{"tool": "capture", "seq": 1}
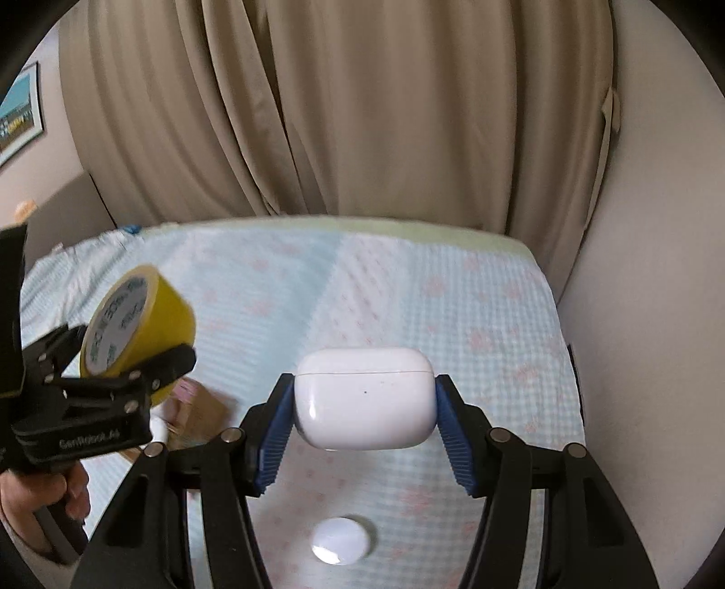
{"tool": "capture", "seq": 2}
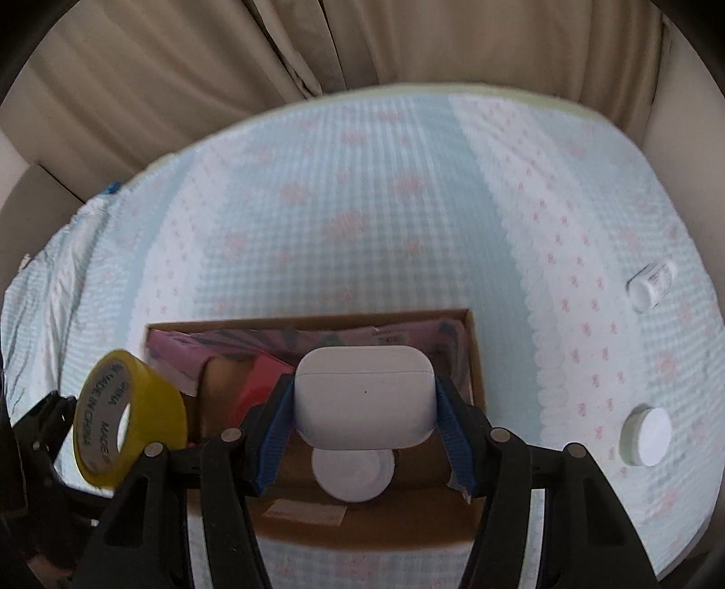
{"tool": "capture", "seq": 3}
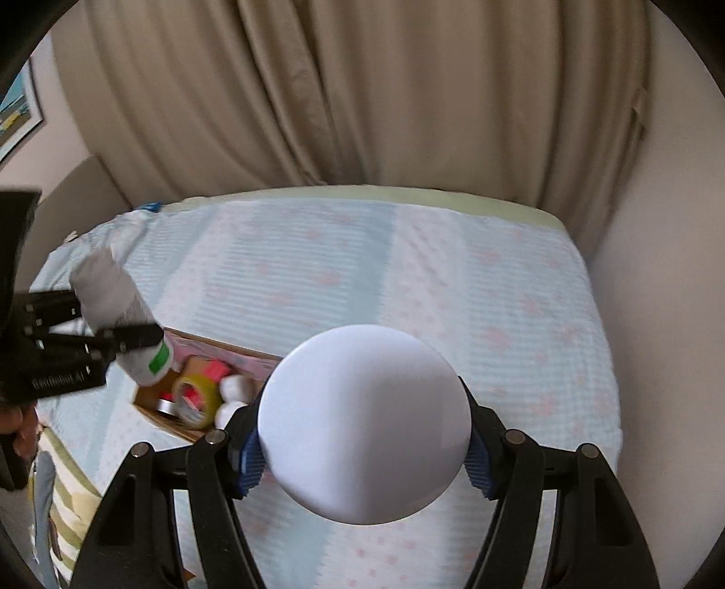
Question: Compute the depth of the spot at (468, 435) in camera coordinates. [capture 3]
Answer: 81 mm

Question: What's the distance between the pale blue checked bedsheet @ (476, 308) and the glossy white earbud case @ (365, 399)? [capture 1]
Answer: 435 mm

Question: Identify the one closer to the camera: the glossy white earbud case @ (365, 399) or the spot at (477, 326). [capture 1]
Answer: the glossy white earbud case @ (365, 399)

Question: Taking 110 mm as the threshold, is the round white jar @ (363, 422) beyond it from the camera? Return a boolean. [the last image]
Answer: false

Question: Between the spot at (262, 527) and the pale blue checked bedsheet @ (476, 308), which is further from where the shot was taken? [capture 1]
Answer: the pale blue checked bedsheet @ (476, 308)

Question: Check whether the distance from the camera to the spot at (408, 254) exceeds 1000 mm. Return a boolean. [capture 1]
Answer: false

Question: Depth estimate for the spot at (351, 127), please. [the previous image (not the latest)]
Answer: 397 mm

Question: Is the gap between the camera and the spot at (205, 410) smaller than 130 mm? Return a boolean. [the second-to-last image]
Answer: false

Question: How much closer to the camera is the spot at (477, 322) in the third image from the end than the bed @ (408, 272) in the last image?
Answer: 69 mm

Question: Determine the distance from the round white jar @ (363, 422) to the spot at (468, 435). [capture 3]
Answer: 37 mm

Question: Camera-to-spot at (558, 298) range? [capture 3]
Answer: 454 mm

